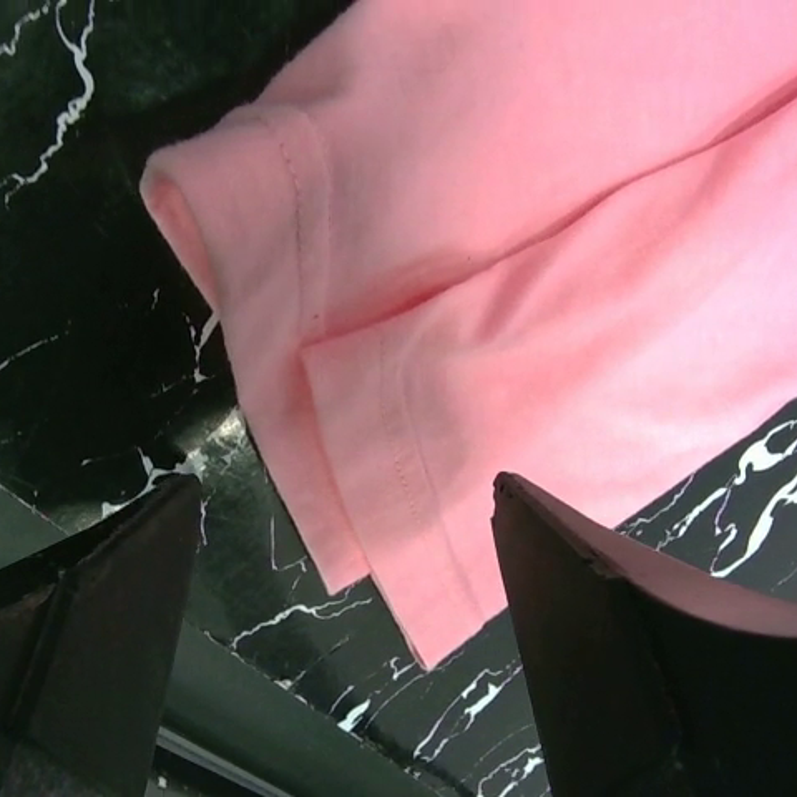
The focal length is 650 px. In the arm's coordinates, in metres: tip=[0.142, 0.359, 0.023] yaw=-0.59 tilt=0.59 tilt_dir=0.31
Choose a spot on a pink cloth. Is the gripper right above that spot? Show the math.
Pink cloth: at (542, 239)
Where the gripper would land: (332, 480)
Error right in the picture ≈ 0.055 m
Error up in the picture ≈ 0.051 m
Picture right, in the arm's axes = (cos(yaw), sin(yaw)) = (cos(-0.59), sin(-0.59)) = (0.831, -0.556)
Picture up, in the arm's axes = (-sin(yaw), cos(yaw)) = (0.556, 0.831)
Move = error right · picture right + error up · picture up = 0.055 · (0.831, -0.556) + 0.051 · (0.556, 0.831) = (0.074, 0.012) m
Goal = tip + move = (0.142, 0.359) + (0.074, 0.012) = (0.216, 0.371) m
Length of the move = √(0.074² + 0.012²) = 0.075 m
Lined up (within 0.02 m)? 0.075 ≥ 0.02, so no
